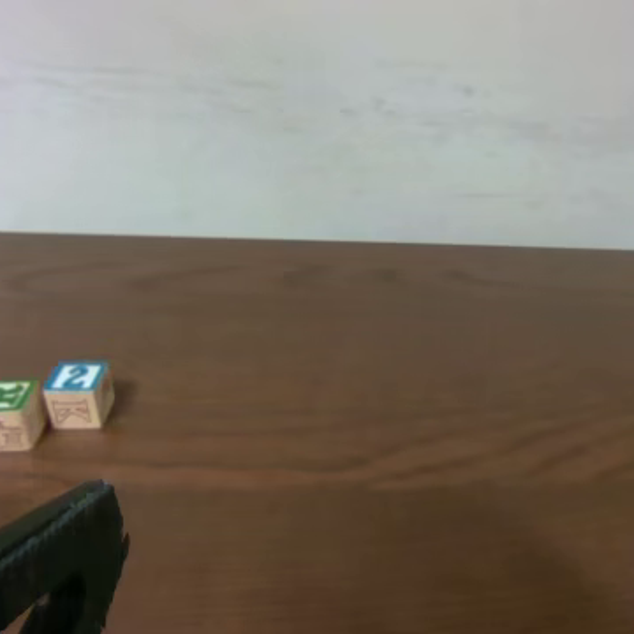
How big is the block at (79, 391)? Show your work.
Physical span ≈ 4.1 cm
Edge pixels: (79, 361), (79, 428)
Apparent span = 428 - 361 = 67 px
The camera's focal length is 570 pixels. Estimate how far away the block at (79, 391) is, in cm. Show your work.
Distance = focal length · physical span / apparent span = 570 · 4.1 / 67 = 34.9 cm
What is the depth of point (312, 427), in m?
0.374
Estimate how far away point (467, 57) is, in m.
0.565
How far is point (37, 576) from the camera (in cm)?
7.6
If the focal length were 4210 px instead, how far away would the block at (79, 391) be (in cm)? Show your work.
Distance = focal length · physical span / apparent span = 4210 · 4.1 / 67 = 257.6 cm
